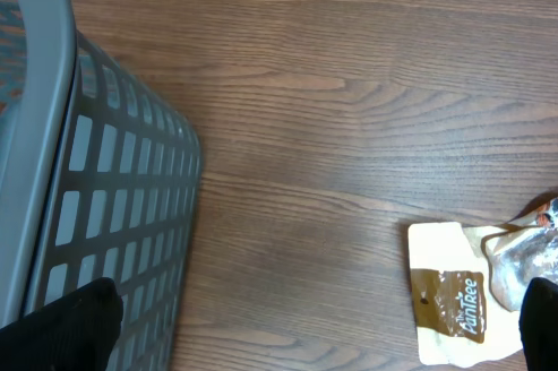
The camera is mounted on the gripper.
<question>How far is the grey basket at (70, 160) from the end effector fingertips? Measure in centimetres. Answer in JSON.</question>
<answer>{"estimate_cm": 13.3}</answer>
